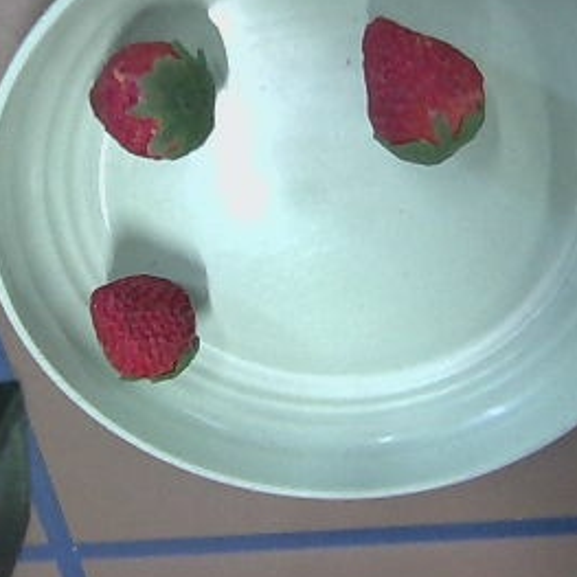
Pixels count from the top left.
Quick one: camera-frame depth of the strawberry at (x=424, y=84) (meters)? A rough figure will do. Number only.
0.25
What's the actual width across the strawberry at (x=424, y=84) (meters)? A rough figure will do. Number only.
0.03
